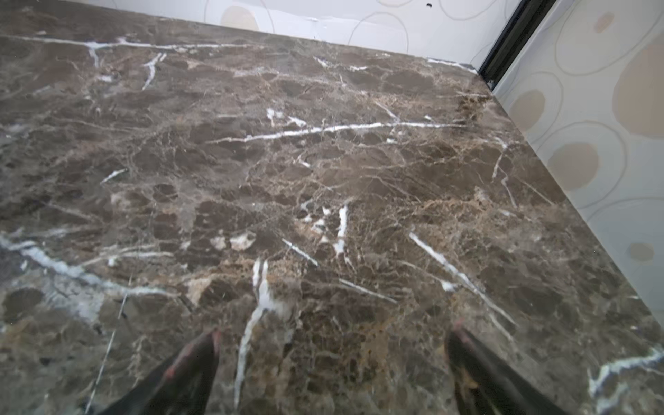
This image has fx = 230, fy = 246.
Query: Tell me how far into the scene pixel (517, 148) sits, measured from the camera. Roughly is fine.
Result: approx. 11 inches
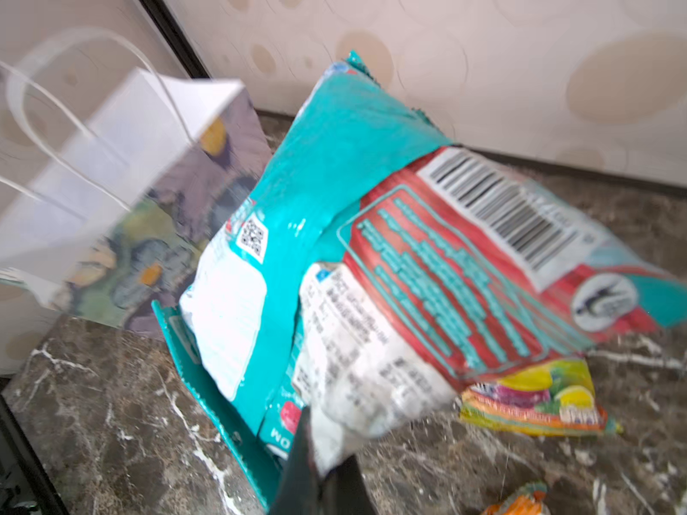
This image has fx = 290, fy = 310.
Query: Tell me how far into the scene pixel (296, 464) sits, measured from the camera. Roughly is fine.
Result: approx. 3 inches
